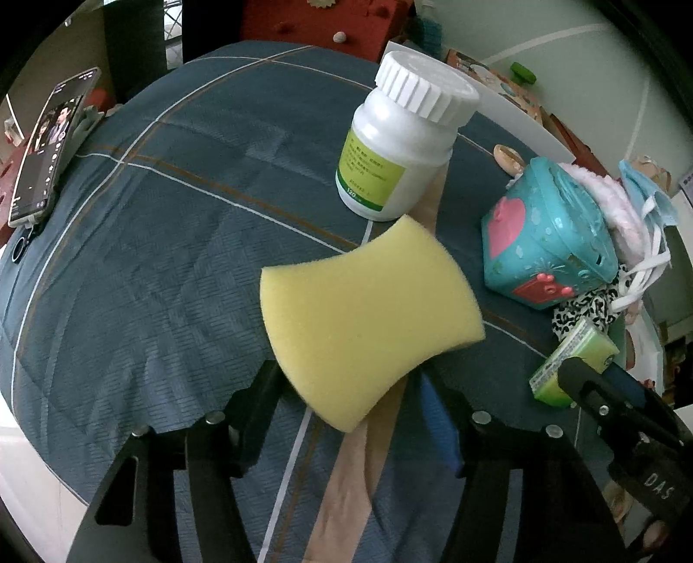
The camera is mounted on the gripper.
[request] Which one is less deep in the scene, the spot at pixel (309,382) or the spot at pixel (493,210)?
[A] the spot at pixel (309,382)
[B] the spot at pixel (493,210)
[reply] A
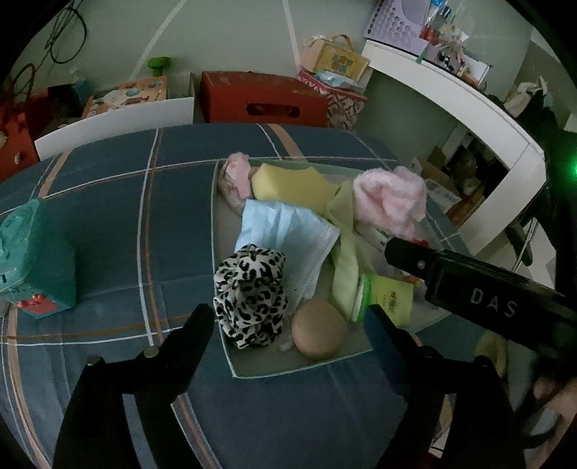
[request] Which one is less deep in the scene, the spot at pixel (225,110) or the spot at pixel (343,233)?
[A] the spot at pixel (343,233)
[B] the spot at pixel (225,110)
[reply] A
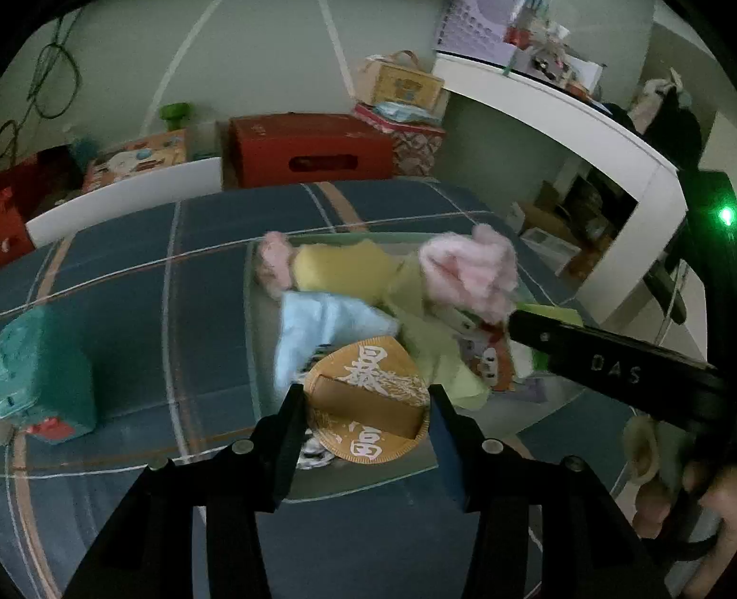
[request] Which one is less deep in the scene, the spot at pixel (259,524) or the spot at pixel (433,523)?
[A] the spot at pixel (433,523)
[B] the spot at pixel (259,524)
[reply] B
